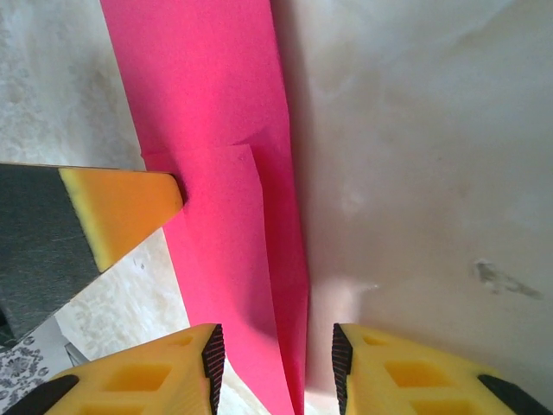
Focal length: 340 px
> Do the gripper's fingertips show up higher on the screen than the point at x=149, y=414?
Yes.
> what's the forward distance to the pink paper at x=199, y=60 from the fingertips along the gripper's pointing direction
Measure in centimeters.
Around 4 centimeters forward.
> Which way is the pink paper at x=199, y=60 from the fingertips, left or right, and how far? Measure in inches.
Close to 1 inch to the left.
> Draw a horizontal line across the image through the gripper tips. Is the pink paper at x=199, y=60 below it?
No.
